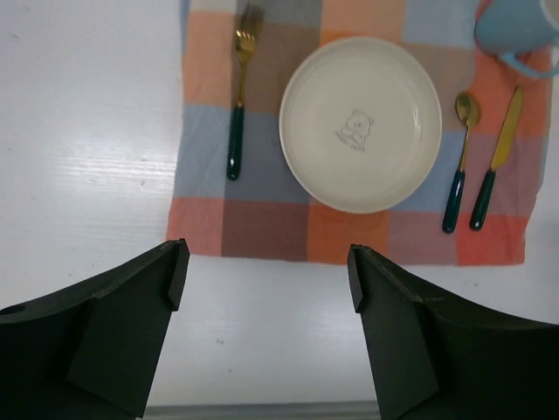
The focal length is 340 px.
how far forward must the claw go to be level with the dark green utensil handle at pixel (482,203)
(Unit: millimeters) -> 214 millimeters
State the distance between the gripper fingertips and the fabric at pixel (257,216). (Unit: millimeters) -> 261 millimeters
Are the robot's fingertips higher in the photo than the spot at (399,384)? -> yes
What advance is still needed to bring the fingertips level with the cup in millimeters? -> 318 millimeters
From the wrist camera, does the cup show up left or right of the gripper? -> right
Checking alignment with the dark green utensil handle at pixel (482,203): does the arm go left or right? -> right
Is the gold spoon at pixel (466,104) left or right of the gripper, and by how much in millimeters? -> right 241 millimeters
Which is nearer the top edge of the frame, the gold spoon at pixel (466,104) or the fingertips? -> the gold spoon at pixel (466,104)
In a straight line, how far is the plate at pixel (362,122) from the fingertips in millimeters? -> 313 millimeters
